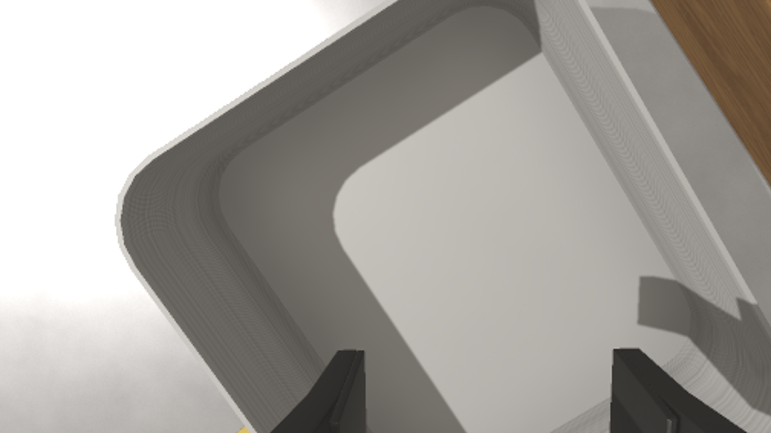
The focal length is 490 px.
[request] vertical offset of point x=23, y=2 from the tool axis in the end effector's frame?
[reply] Offset is 12.9 centimetres up.
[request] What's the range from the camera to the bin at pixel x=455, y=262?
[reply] Around 26.2 centimetres.
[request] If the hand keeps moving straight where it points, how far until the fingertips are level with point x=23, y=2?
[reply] 14.6 centimetres forward.
